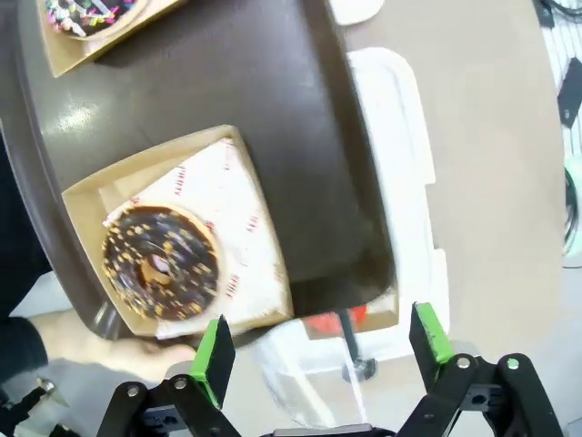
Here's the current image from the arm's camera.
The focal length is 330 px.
The distance from the camera to the spot at (175, 411) is 85 millimetres.
Depth-wise, of the spot at (409, 120) and the spot at (459, 316), the nearer is the spot at (409, 120).
As for the spot at (368, 58) and the spot at (387, 309), the farther away is the spot at (387, 309).
The 3D distance between the spot at (409, 120) and the spot at (368, 58) comes to 89 millimetres.
